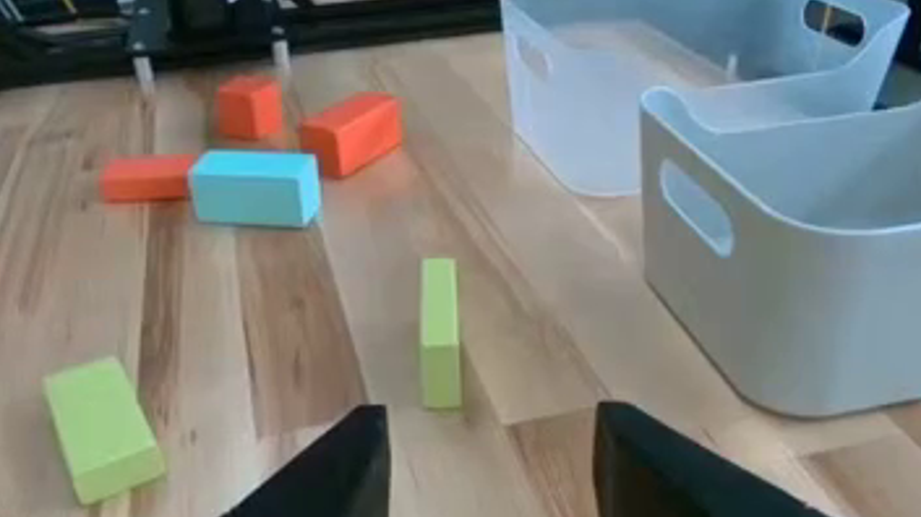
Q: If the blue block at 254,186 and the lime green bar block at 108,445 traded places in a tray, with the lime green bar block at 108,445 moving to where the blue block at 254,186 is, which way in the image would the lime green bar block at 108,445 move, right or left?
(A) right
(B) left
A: A
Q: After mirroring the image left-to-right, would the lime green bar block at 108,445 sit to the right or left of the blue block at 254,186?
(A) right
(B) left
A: A
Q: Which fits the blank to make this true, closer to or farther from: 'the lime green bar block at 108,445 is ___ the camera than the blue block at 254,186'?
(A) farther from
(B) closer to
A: B
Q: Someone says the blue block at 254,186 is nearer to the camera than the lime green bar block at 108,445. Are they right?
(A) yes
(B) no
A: B
